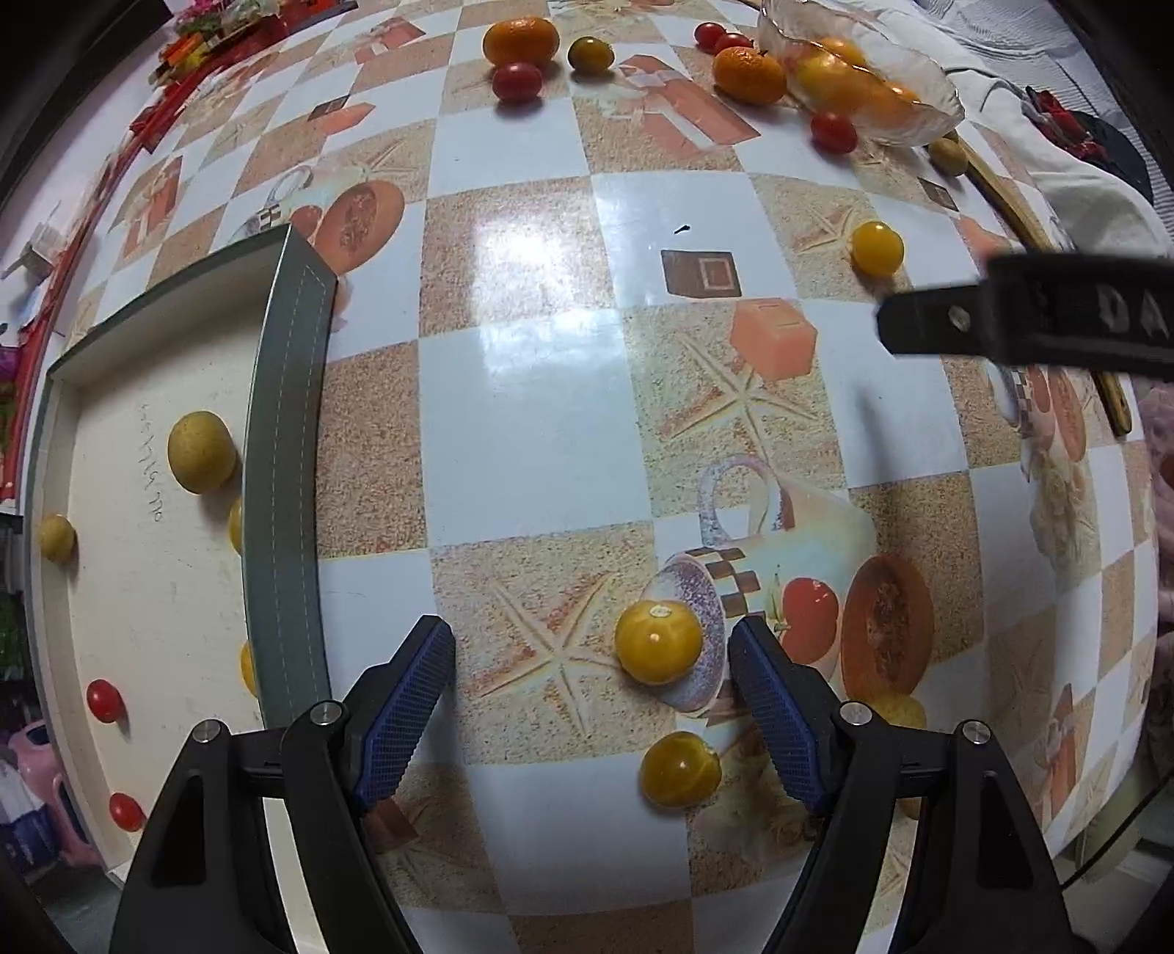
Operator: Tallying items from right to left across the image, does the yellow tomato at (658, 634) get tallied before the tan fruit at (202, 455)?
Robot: yes
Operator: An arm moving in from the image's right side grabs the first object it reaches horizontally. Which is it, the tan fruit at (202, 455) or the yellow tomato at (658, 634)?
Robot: the yellow tomato
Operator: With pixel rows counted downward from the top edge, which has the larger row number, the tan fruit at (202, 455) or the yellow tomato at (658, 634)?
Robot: the yellow tomato
